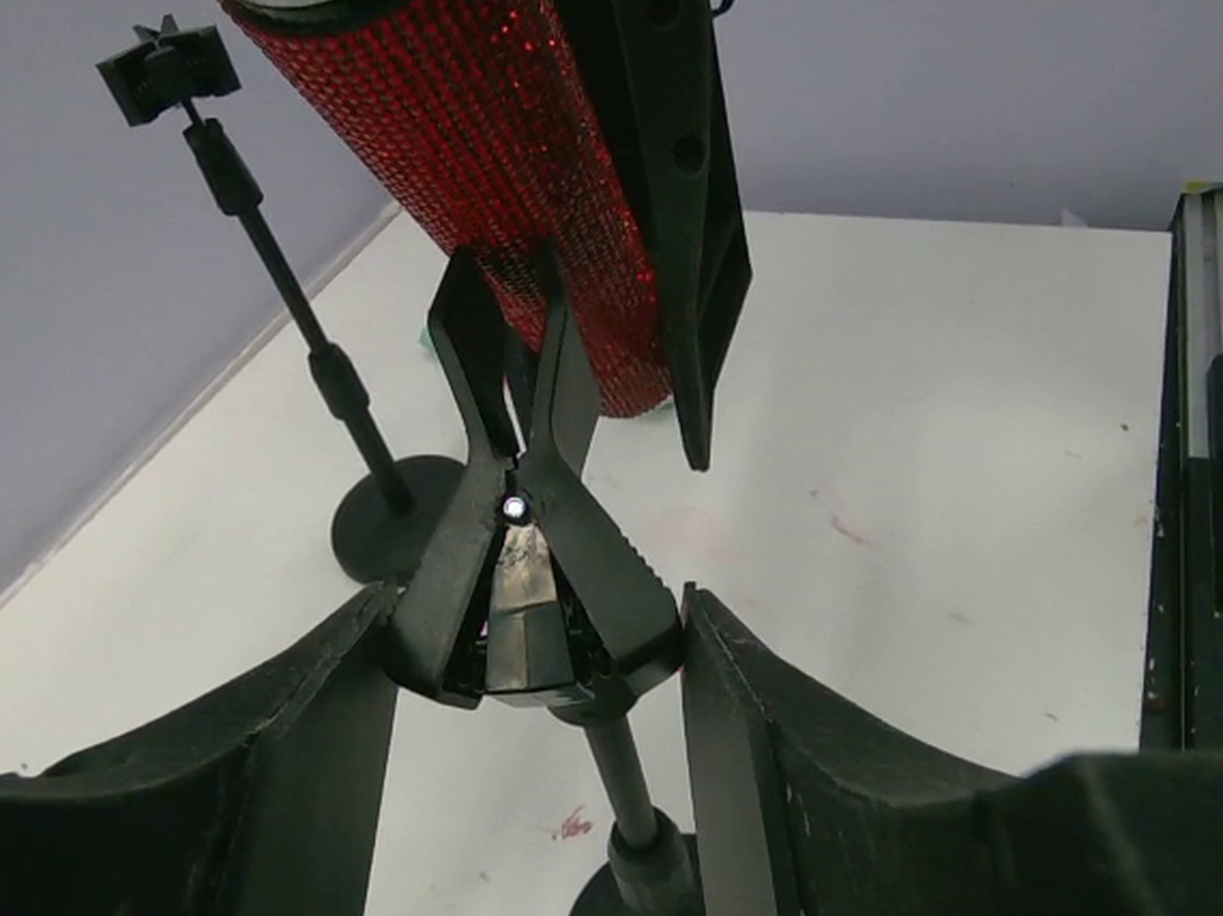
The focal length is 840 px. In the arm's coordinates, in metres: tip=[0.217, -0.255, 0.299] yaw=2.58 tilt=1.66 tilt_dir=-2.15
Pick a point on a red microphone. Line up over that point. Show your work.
Red microphone: pixel (447, 82)
Spot straight below the gripper: (542, 611)
Offset right in the picture ≈ 0.001 m
Offset up in the picture ≈ 0.049 m
Picture right, in the arm's axes = (cos(yaw), sin(yaw)) = (cos(2.58), sin(2.58)) = (-0.846, 0.533)
Picture up, in the arm's axes = (-sin(yaw), cos(yaw)) = (-0.533, -0.846)
Move = offset right · picture right + offset up · picture up = 0.001 · (-0.846, 0.533) + 0.049 · (-0.533, -0.846) = (-0.027, -0.041) m
Target = tip + move = (0.217, -0.255) + (-0.027, -0.041) = (0.190, -0.296) m
Distance to move = √((-0.027)² + (-0.041)²) = 0.049 m
Lined up already (within 0.02 m)? 0.049 ≥ 0.02, so no
